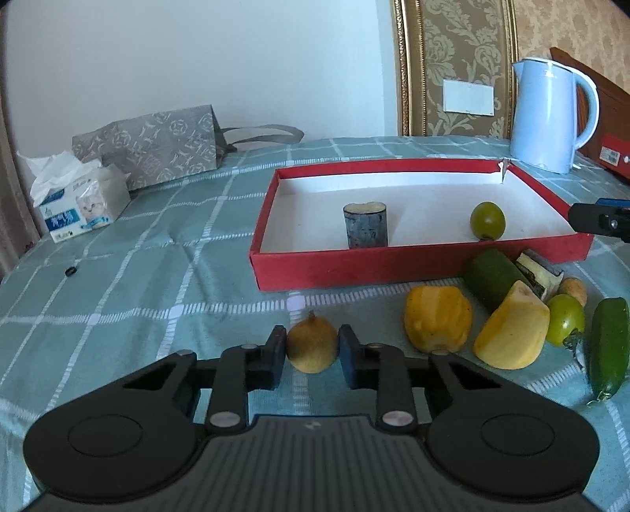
- How wide is the small brownish-yellow fruit seen at [311, 340], so I know how far to open the claw? Use mm.
- 28mm
- Find the depth of the small brownish-yellow fruit seen at [311, 340]. Use mm.
- 137mm
- Tell which is farther away: the green round fruit seen at [486, 217] or the grey patterned bag seen at [162, 146].
- the grey patterned bag
